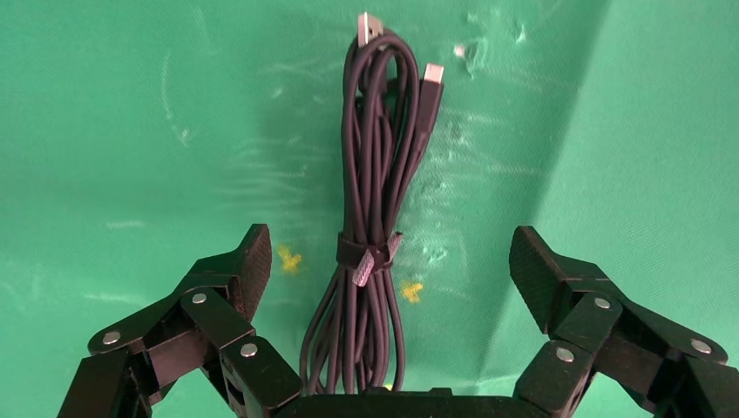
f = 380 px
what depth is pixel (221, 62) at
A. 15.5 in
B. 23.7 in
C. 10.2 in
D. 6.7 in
D
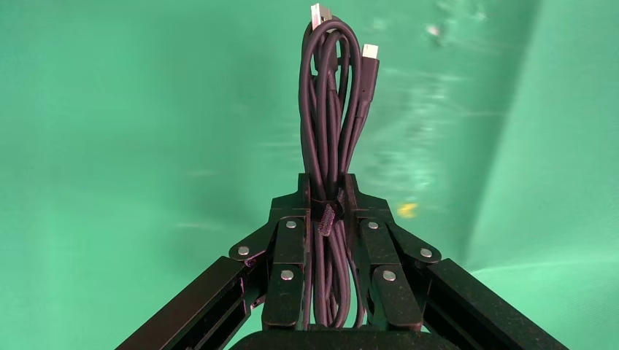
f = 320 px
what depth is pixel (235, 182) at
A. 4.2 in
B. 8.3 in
B
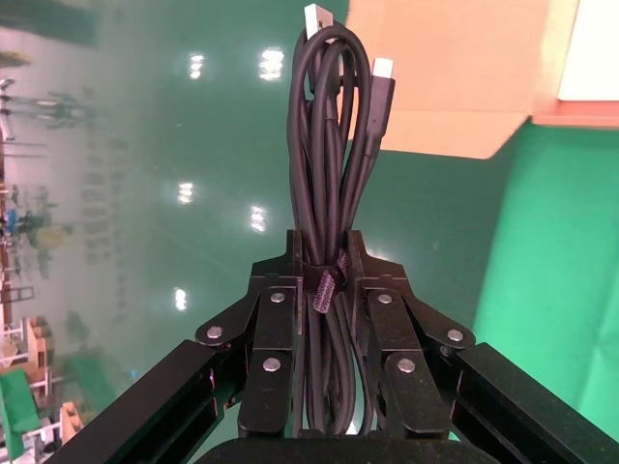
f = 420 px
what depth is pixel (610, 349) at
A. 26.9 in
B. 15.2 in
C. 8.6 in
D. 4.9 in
B
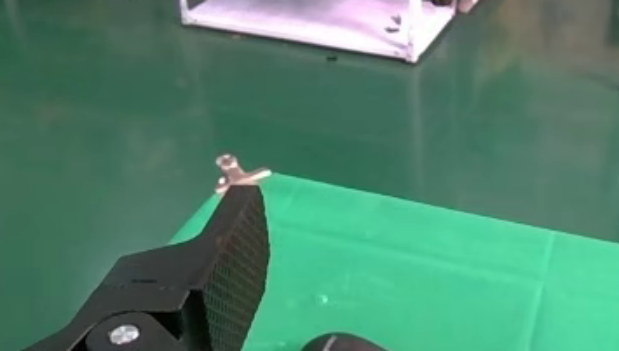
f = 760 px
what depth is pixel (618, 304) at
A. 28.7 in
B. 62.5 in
A
